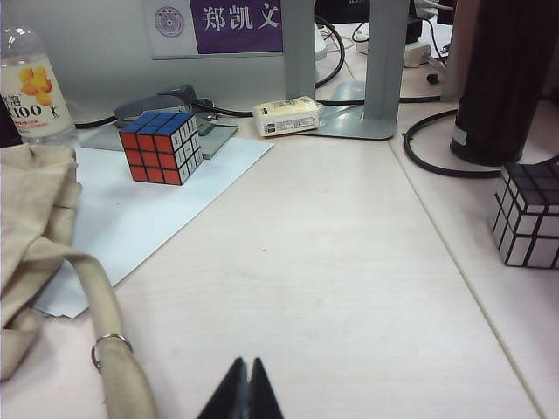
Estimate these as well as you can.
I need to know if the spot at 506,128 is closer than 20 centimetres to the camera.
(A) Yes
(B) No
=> B
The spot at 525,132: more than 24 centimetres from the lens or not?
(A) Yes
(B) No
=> A
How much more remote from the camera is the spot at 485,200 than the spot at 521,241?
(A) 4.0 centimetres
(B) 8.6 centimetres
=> B
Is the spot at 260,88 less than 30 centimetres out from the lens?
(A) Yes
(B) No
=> B
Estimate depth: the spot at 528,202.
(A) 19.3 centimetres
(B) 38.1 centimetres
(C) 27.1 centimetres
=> C
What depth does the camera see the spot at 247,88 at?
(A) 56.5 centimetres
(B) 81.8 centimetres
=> A
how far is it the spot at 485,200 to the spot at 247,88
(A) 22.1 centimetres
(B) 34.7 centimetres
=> B
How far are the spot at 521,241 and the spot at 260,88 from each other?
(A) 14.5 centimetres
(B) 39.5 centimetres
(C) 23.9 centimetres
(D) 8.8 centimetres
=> B
